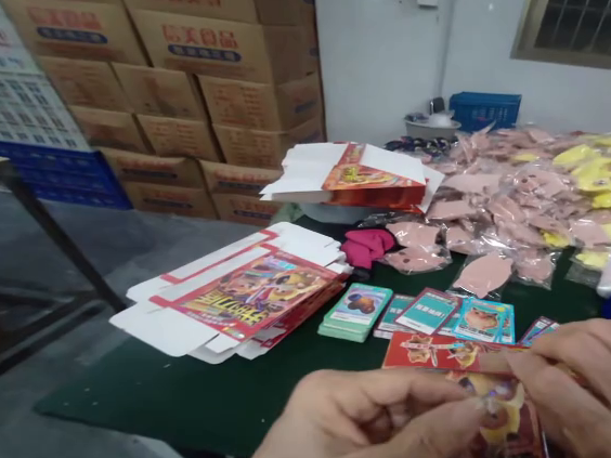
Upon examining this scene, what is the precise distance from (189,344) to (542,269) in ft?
1.636

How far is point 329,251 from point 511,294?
0.973ft

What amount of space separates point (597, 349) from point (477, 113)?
154.9 cm

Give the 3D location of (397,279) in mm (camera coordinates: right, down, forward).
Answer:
(137, 104, 516)

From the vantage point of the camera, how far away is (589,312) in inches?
16.85

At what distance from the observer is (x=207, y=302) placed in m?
0.432

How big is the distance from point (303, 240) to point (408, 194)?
0.667 feet

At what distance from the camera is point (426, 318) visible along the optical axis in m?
0.396

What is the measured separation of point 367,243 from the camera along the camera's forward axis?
0.587 metres

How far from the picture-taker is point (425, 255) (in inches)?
21.78

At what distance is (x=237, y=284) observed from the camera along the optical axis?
1.497ft

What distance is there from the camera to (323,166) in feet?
2.239

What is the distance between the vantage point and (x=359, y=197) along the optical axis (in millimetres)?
594

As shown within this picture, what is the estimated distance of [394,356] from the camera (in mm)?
231

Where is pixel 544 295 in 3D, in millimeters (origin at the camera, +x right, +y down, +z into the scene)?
(367, 141, 452)

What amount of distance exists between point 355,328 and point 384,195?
0.304 meters

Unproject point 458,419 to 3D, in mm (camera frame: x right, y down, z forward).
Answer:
(56, 99, 117)

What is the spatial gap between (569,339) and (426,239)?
0.482 m
